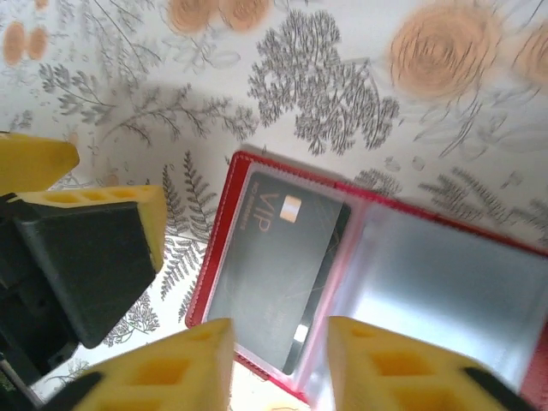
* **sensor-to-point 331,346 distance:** 8.7 centimetres
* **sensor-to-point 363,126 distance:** 15.0 centimetres
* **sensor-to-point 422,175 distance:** 13.9 centimetres
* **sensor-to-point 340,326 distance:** 8.2 centimetres
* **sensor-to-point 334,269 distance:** 14.9 centimetres
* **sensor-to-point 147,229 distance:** 13.3 centimetres
